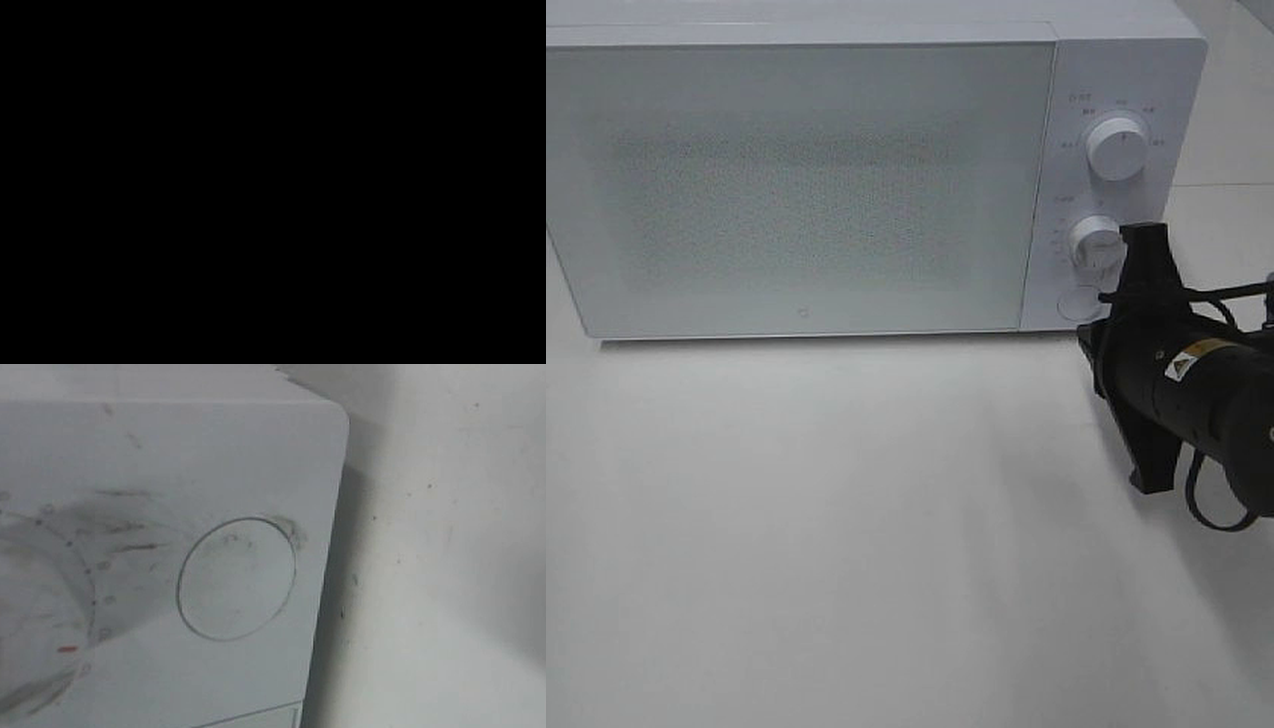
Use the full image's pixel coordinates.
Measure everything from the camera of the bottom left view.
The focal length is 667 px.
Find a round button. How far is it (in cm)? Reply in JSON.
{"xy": [236, 577], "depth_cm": 17.9}
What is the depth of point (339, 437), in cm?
17.6
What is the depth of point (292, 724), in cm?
21.7
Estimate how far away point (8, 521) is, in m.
0.143
